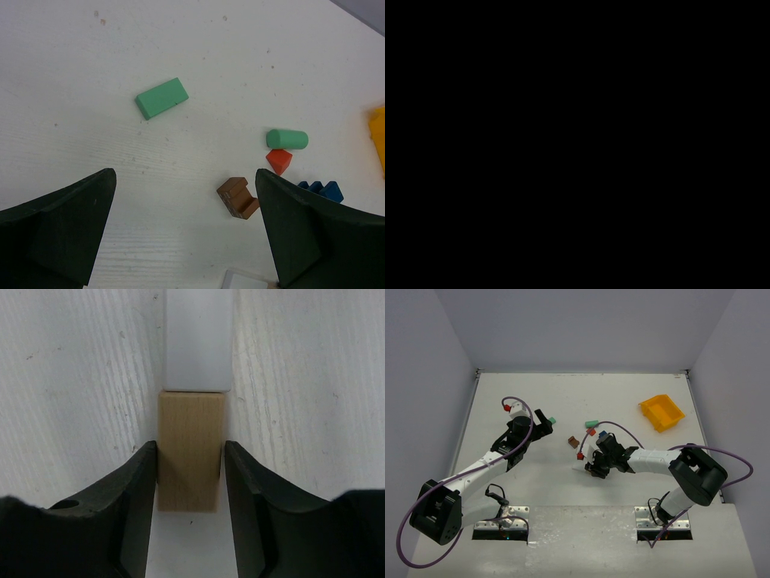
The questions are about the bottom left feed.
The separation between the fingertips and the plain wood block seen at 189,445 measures 0.5 inches.
